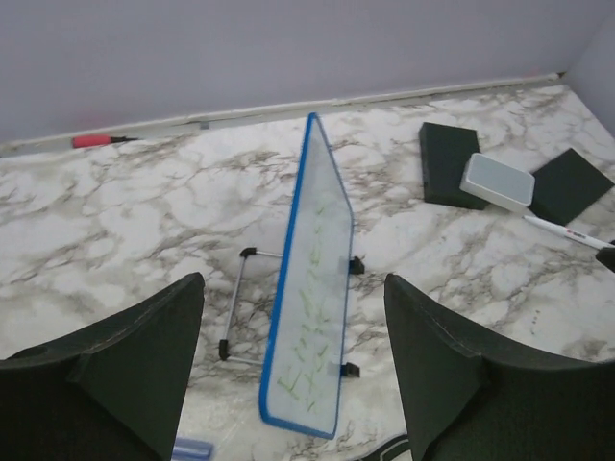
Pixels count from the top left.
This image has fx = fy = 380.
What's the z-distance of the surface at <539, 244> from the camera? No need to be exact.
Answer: 60 centimeters.
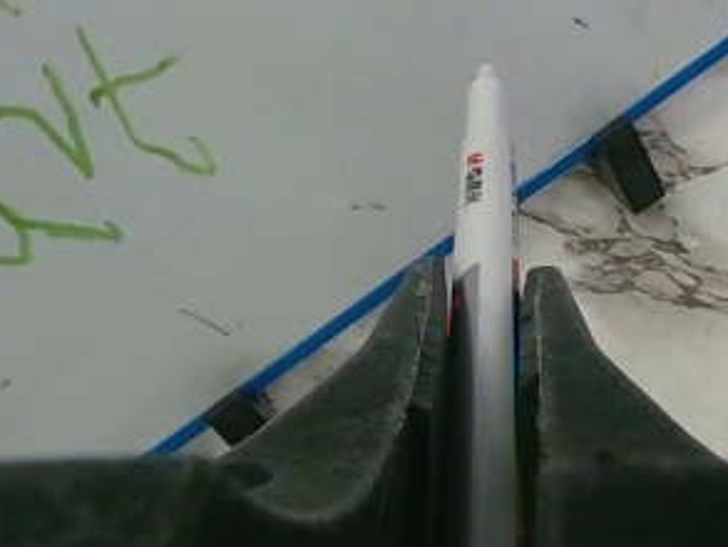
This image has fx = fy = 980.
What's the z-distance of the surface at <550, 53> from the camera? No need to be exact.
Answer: 28 centimeters.
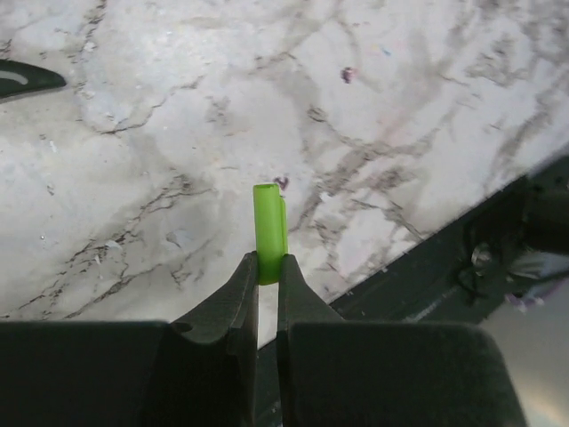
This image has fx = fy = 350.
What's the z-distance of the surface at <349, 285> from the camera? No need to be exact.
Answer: 25 centimeters.
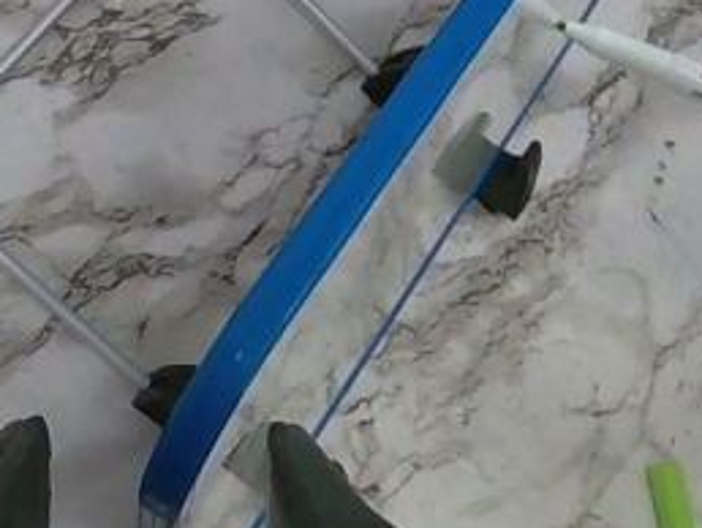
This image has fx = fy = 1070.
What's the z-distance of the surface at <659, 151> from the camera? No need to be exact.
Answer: 47 centimeters.
